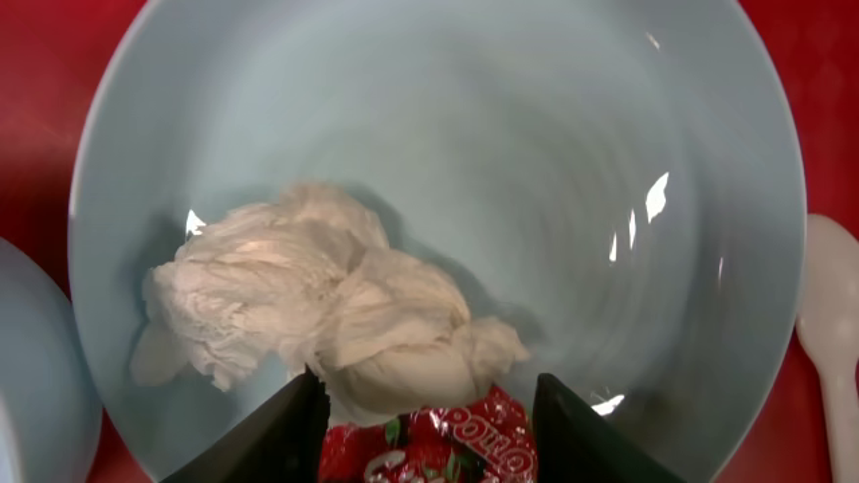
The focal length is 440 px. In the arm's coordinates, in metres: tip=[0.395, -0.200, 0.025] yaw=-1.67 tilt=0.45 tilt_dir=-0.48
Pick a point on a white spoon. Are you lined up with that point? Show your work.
White spoon: pixel (827, 324)
Where the gripper would land: (426, 396)
Gap right in the picture: about 0.145 m
Gap up in the picture: about 0.004 m
Picture right, in the arm's axes = (cos(yaw), sin(yaw)) = (cos(-1.67), sin(-1.67)) = (-0.099, -0.995)
Picture up, in the arm's axes = (-sin(yaw), cos(yaw)) = (0.995, -0.099)
Move = gap right * picture right + gap up * picture up = 0.145 * (-0.099, -0.995) + 0.004 * (0.995, -0.099) = (-0.010, -0.145) m
New position = tip + move = (0.395, -0.200) + (-0.010, -0.145) = (0.385, -0.345) m
Length of the move = sqrt((-0.010)^2 + (-0.145)^2) = 0.145 m
Lined up (within 0.02 m)? 0.145 >= 0.02, so no
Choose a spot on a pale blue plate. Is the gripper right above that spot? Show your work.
Pale blue plate: pixel (556, 133)
Where the gripper would land: (426, 396)
Gap right in the picture: about 0.045 m
Gap up in the picture: about 0.066 m
Picture right, in the arm's axes = (cos(yaw), sin(yaw)) = (cos(-1.67), sin(-1.67)) = (-0.099, -0.995)
Picture up, in the arm's axes = (-sin(yaw), cos(yaw)) = (0.995, -0.099)
Move = gap right * picture right + gap up * picture up = 0.045 * (-0.099, -0.995) + 0.066 * (0.995, -0.099) = (0.061, -0.051) m
New position = tip + move = (0.395, -0.200) + (0.061, -0.051) = (0.456, -0.251) m
Length of the move = sqrt(0.061^2 + (-0.051)^2) = 0.080 m
Lined up (within 0.02 m)? 0.080 >= 0.02, so no
